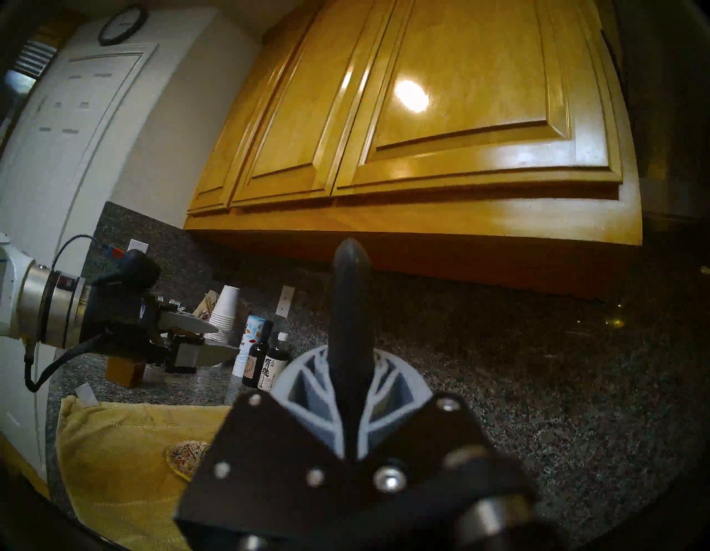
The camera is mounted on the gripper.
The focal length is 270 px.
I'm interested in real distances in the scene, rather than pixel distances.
Q1. Measure how far the spot at pixel 470,327 and the spot at pixel 184,172 are from each other. Reply in plain English.
A1. The straight-line distance between the spot at pixel 470,327 and the spot at pixel 184,172 is 118.8 cm.

Q2. Estimate the distance that separates the spot at pixel 180,324 and the spot at pixel 608,381. Reply in plain English.
A2. In the real scene, the spot at pixel 180,324 and the spot at pixel 608,381 are separated by 67.7 cm, point to point.

Q3. Check which of the spot at pixel 184,172 and the spot at pixel 180,324 is farther from the camera. Reply in plain English.
A3. Of the spot at pixel 184,172 and the spot at pixel 180,324, the one farther from the camera is the spot at pixel 184,172.

Q4. Depth to the spot at pixel 608,381, please. Reply in plain English.
A4. The estimated depth of the spot at pixel 608,381 from the camera is 37.0 cm.

